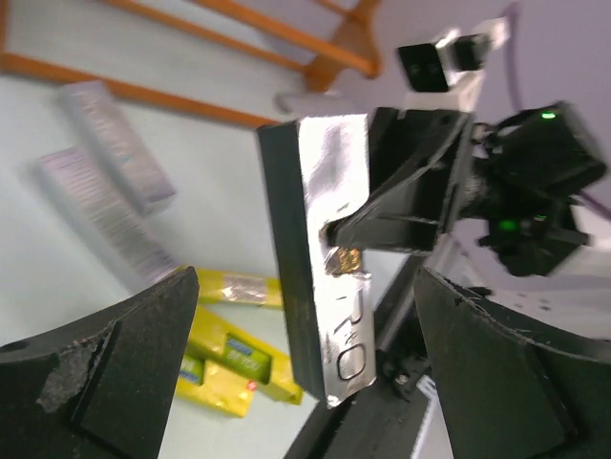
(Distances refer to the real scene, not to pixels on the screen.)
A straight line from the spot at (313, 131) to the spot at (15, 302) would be 32 centimetres long.
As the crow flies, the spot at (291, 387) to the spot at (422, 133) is 31 centimetres.
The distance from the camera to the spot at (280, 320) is 49 centimetres.
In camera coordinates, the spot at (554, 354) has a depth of 7 centimetres.
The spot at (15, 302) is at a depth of 34 centimetres.
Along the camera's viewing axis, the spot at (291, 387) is 42 centimetres out.
